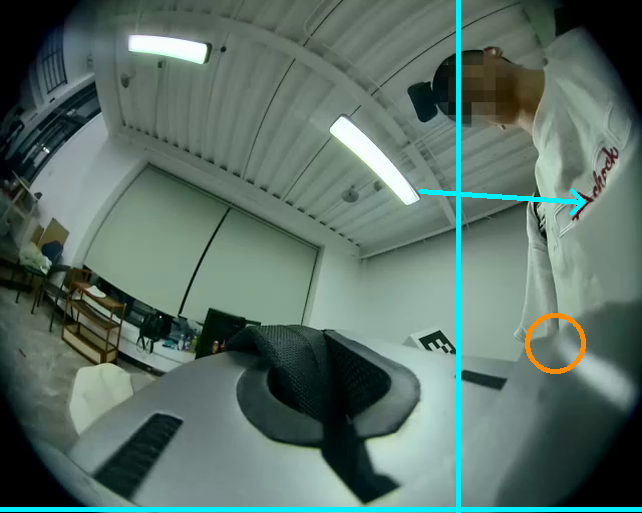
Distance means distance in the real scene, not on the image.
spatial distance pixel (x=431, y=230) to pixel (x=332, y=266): 1.78 m
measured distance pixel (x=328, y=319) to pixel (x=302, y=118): 2.74 m
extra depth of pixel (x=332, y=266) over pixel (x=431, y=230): 0.70 m
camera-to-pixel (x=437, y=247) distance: 2.08 m
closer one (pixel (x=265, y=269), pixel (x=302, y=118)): pixel (x=302, y=118)
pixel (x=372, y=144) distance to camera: 1.05 m
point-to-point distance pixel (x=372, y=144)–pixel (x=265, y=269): 2.07 m
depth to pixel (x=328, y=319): 2.40 m
